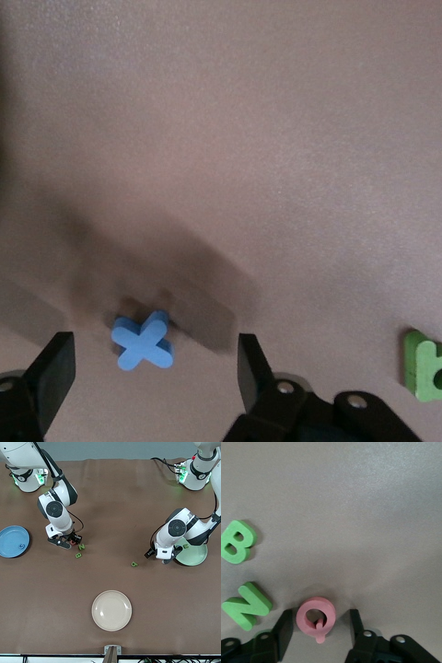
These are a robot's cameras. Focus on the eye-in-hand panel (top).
The lateral move that lines the hand up with the green a-like letter at (435, 367) is 0.123 metres right.
